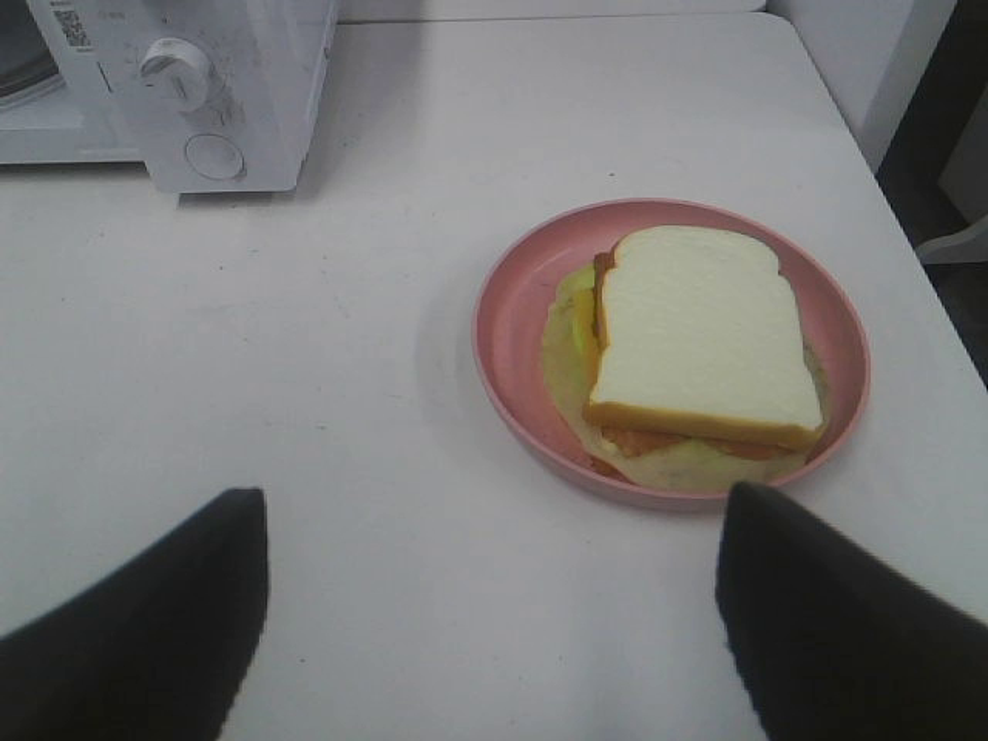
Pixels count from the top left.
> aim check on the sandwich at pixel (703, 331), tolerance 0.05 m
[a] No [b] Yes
[a] No
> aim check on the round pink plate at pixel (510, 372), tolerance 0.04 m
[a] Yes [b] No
[b] No
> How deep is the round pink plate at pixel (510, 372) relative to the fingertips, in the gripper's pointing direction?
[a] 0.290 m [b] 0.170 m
[a] 0.290 m
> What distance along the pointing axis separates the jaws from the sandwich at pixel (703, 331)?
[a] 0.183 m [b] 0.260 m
[b] 0.260 m
